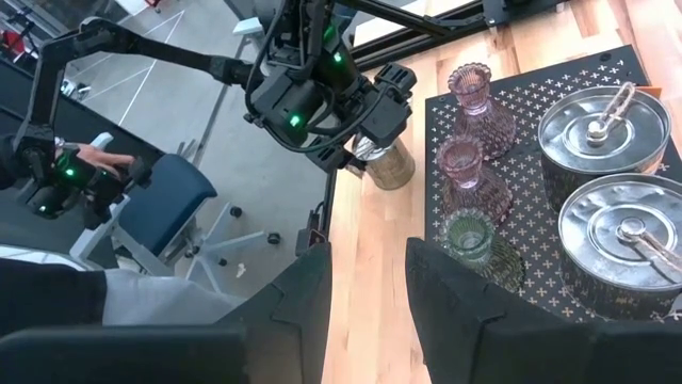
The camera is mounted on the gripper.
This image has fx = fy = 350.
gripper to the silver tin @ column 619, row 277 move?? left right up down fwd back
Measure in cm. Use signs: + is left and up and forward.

(-16, -6, 8)

